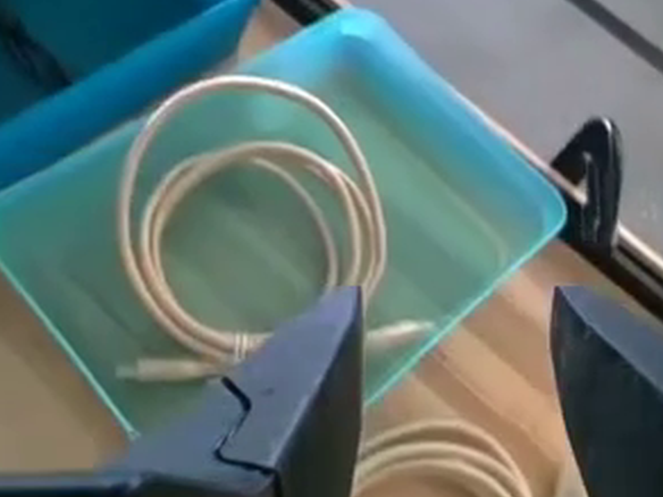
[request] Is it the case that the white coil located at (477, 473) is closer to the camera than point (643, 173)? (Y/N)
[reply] Y.
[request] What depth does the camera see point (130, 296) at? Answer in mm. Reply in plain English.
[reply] The distance between the lens and point (130, 296) is 414 mm.
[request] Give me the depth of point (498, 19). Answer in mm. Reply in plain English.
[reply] Point (498, 19) appears at a camera distance of 1757 mm.
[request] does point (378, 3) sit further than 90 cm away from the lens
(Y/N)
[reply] Y.
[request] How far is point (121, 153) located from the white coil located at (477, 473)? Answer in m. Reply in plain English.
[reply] The distance separating point (121, 153) and the white coil located at (477, 473) is roughly 0.253 m.
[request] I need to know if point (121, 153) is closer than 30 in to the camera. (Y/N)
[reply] Y.
